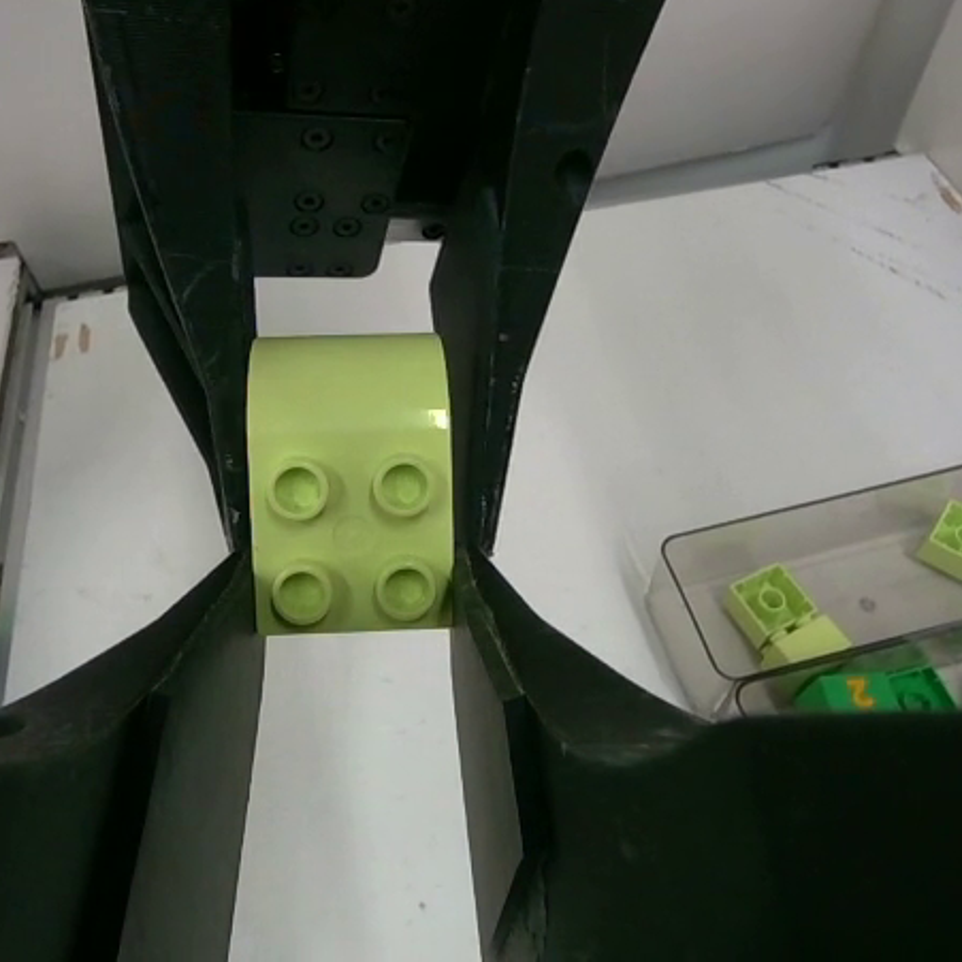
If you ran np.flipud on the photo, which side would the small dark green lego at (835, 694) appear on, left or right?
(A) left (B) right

B

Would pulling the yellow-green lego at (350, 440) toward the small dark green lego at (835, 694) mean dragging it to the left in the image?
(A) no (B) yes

A

